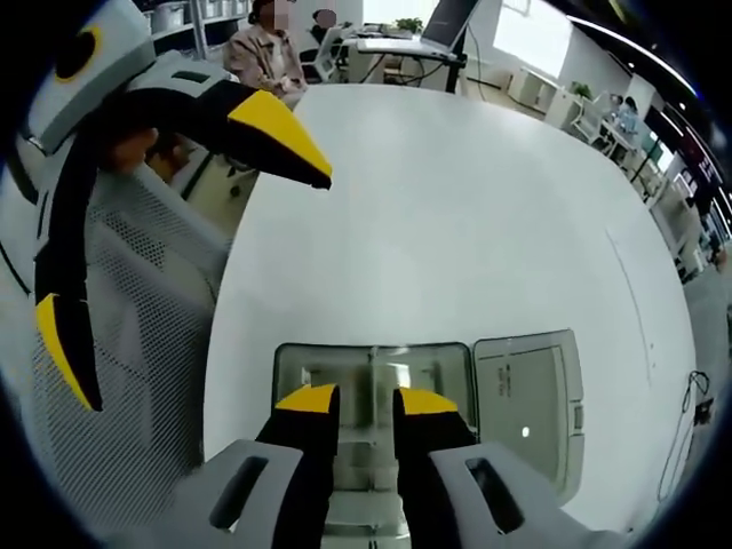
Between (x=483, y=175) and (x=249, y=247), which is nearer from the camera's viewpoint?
(x=249, y=247)

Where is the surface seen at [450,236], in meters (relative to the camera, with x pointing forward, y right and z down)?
(0.230, 0.083, -0.044)

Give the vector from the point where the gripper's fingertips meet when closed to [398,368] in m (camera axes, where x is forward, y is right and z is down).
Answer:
(0.043, 0.019, 0.003)

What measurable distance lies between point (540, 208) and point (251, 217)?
0.371m

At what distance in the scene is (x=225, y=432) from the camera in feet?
0.450

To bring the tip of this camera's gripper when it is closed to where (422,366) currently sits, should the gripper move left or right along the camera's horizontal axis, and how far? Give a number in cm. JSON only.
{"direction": "right", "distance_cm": 3.8}

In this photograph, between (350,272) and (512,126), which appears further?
(512,126)

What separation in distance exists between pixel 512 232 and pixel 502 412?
19.6 centimetres

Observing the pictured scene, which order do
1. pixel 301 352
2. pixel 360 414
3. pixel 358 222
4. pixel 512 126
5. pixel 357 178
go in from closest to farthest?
pixel 301 352, pixel 360 414, pixel 358 222, pixel 357 178, pixel 512 126

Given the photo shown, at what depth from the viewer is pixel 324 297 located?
0.638ft

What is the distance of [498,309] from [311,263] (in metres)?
0.172

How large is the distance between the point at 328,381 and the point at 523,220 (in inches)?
11.04

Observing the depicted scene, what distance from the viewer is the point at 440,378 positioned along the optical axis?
0.163 metres

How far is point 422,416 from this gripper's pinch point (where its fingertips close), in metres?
0.054

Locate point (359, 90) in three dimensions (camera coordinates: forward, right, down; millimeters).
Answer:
(434, -16, -438)

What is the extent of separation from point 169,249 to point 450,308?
0.252 m

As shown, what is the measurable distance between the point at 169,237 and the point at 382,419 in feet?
0.756

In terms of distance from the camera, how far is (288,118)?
0.232ft

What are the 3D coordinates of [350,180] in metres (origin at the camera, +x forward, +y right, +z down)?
(0.264, -0.019, -0.117)

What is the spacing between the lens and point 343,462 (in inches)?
5.30

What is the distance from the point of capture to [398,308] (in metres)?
0.192

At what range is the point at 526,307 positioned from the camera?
0.195 metres

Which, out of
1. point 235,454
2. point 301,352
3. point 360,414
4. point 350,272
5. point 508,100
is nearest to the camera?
point 235,454

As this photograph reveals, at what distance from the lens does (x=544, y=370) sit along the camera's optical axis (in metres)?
0.141

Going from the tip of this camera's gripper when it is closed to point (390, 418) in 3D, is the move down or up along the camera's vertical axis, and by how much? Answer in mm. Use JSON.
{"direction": "down", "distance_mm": 36}

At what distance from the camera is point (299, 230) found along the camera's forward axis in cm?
22.7

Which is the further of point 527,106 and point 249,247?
point 527,106
